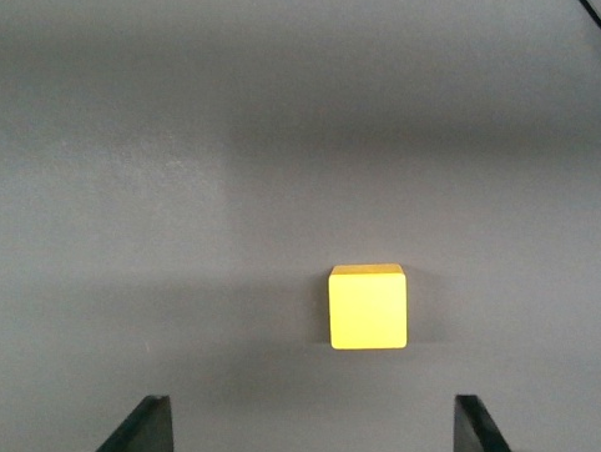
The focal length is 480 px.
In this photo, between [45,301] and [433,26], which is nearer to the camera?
[433,26]

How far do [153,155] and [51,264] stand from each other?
0.119m

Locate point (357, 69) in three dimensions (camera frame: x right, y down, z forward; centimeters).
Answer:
(4.2, -11.4, 35.3)

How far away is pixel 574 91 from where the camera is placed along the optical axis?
33.4 cm

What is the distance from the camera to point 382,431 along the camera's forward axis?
365 millimetres

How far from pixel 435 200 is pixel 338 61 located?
124mm

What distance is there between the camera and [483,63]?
0.341 meters

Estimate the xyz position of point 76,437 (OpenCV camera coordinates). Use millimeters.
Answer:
(-181, 171, 396)

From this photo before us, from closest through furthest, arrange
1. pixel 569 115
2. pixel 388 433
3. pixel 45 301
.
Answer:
1. pixel 569 115
2. pixel 388 433
3. pixel 45 301

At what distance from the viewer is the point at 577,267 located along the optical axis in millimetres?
340

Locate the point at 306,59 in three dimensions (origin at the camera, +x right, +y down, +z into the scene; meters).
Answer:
(0.005, -0.122, 0.357)

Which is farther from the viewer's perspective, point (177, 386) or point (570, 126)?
point (177, 386)

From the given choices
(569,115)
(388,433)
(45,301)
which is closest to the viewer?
(569,115)

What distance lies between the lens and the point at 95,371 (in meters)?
0.391

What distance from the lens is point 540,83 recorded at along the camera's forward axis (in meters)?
0.337

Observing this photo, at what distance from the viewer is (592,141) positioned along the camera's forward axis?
33.4cm

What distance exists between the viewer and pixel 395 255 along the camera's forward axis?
1.169 ft

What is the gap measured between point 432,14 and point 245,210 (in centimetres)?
19.7

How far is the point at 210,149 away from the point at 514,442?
1.056 feet

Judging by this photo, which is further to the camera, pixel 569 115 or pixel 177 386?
pixel 177 386

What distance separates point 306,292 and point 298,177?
0.087 meters

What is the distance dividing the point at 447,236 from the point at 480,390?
0.120 m

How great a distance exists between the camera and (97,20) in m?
0.375
